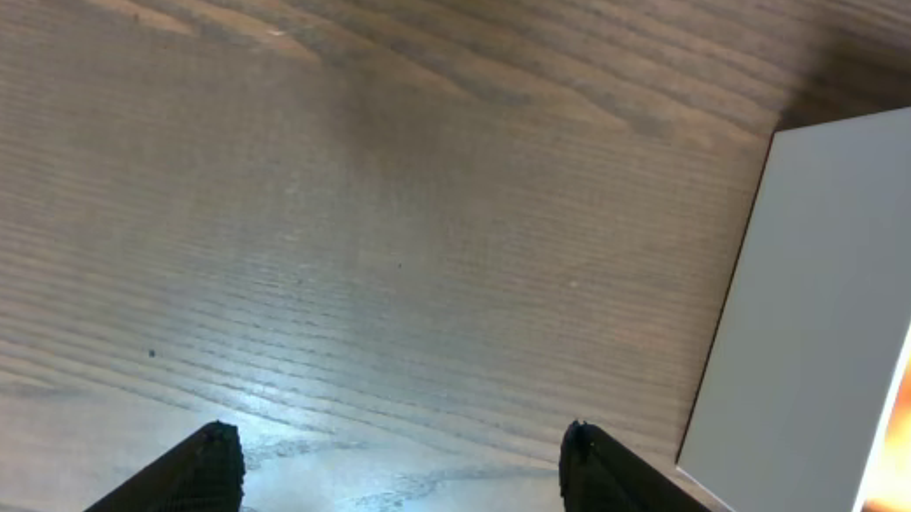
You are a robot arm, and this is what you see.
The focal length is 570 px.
Q: Relative to the gripper's current aim, how far over and up or down is the orange-yellow soft toy at (910, 470) (cm)? Format: JSON Positive means right and down.
A: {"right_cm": 25.6, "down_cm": 14.8}
Q: Project the fingertip-to-orange-yellow soft toy at (910, 470) vector onto the approach axis: how long is it (cm)? Format: JSON
A: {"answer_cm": 13.4}
